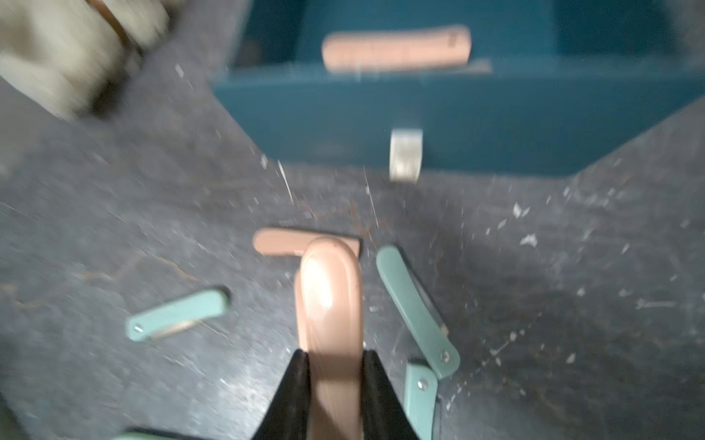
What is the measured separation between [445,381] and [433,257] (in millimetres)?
87

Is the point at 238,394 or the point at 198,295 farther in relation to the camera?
the point at 198,295

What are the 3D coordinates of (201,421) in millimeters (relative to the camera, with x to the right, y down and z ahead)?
(-113, 154, 203)

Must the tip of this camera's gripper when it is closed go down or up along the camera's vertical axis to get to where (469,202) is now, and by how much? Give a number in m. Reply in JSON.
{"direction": "up", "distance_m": 0.066}

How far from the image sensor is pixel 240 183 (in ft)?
0.864

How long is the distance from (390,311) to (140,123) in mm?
368

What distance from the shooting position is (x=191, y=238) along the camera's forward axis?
0.255 meters

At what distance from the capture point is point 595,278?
0.612 ft

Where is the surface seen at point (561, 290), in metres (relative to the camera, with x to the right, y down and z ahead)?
(0.170, 0.049, 0.188)

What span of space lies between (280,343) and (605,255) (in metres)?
0.266

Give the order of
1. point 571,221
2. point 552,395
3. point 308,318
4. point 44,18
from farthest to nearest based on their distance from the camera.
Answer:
point 44,18
point 571,221
point 552,395
point 308,318

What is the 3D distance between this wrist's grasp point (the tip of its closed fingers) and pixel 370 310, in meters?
0.115

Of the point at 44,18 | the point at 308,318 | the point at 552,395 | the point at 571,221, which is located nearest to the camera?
the point at 308,318

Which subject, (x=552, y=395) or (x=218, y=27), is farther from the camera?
(x=218, y=27)

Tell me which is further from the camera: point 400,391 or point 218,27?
point 218,27

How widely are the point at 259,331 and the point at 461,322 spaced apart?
6.62 inches

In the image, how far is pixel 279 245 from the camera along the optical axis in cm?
22.8

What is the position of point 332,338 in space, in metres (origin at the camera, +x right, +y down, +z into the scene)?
(-0.003, 0.038, 0.086)

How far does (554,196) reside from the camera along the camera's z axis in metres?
0.208

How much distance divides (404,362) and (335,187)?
15.3cm

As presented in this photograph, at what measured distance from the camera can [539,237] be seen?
0.201 metres

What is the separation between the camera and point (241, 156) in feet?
0.899

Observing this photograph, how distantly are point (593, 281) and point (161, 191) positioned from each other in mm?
411

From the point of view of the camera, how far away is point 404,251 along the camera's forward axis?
0.215 meters

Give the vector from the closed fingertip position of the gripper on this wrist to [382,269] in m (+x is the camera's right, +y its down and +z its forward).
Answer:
(0.035, -0.013, 0.110)

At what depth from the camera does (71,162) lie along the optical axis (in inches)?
12.50

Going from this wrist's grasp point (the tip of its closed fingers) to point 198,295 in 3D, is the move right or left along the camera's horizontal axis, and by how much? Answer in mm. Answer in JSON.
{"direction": "left", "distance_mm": 131}
